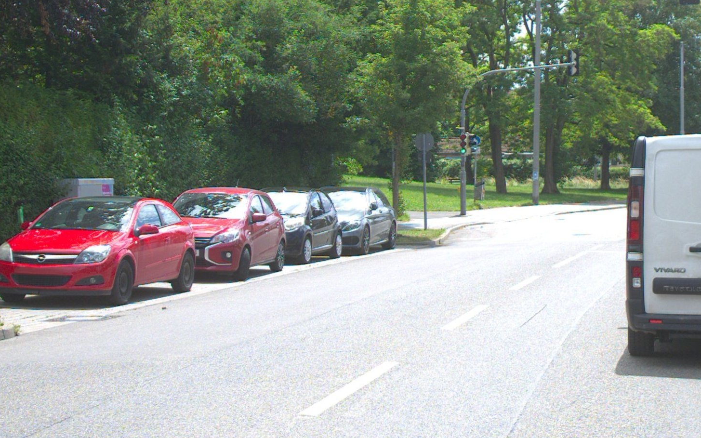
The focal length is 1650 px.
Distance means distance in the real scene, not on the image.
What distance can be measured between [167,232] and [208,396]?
35.8 ft

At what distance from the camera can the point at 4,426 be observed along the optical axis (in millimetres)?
10510

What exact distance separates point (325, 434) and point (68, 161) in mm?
20906

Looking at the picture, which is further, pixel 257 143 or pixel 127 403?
pixel 257 143

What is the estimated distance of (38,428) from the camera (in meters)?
10.3

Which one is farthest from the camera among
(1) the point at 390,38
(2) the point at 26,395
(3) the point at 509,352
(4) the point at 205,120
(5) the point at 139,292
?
(1) the point at 390,38

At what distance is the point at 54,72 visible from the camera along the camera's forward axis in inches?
1360

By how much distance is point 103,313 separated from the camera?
67.7 ft

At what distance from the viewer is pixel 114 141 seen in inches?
1298

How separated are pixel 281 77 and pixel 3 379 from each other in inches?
1075

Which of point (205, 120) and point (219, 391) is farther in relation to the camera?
point (205, 120)

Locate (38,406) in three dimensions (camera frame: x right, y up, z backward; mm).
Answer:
(-2160, -1289, -11467)

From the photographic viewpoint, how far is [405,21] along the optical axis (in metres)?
42.2

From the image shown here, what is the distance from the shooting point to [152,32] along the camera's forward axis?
118ft

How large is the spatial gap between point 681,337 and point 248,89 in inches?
994

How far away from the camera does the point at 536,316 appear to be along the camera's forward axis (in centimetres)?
1820

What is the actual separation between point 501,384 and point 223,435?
325 centimetres

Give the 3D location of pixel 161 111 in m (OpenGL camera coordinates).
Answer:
(-4.08, 2.30, -35.58)

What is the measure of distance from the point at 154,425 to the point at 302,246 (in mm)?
21021

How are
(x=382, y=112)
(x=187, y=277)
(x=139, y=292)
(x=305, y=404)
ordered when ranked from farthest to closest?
(x=382, y=112)
(x=187, y=277)
(x=139, y=292)
(x=305, y=404)

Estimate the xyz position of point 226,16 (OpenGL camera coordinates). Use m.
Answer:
(-2.91, 4.72, -38.74)

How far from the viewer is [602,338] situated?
16.2 metres

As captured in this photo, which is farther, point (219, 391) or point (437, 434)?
point (219, 391)
